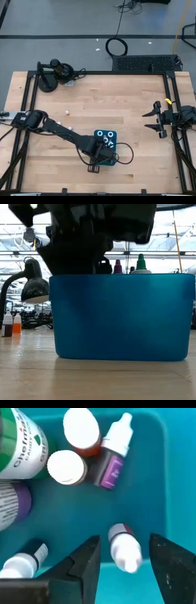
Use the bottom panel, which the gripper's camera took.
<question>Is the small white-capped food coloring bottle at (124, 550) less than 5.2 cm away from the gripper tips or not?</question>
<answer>Yes.</answer>
